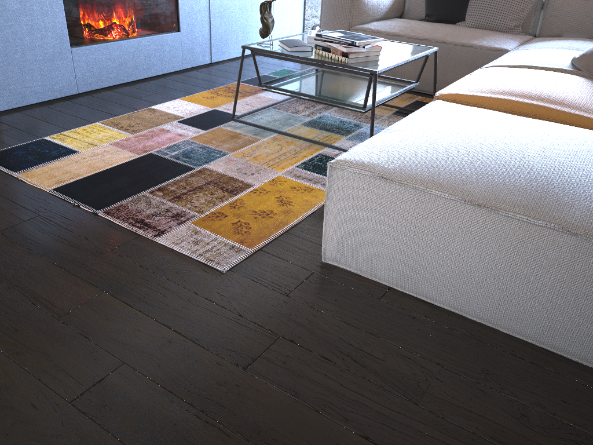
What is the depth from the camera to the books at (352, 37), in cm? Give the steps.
Opposite edges: (317, 31), (381, 42)
Real size parallel to the image plane ≈ 30.6 cm
Apparent size = √((381 - 317)² + (42 - 31)²) = 65 px
Focal length ≈ 510 px
Distance from the camera = focal length × real size / apparent size = 510 × 30.6 / 65 = 240.1 cm
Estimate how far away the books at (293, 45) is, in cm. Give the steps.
Opposite edges: (279, 45), (311, 45)
Real size parallel to the image plane ≈ 16.1 cm
Apparent size = 311 - 279 = 32 px
Distance from the camera = focal length × real size / apparent size = 510 × 16.1 / 32 = 256.6 cm
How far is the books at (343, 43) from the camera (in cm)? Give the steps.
Opposite edges: (315, 41), (380, 46)
Real size parallel to the image plane ≈ 31.0 cm
Apparent size = √((380 - 315)² + (46 - 41)²) = 65 px
Distance from the camera = focal length × real size / apparent size = 510 × 31.0 / 65 = 243.2 cm
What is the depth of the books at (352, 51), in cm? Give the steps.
Opposite edges: (315, 48), (380, 52)
Real size parallel to the image plane ≈ 31.3 cm
Apparent size = √((380 - 315)² + (52 - 48)²) = 65 px
Distance from the camera = focal length × real size / apparent size = 510 × 31.3 / 65 = 245.6 cm
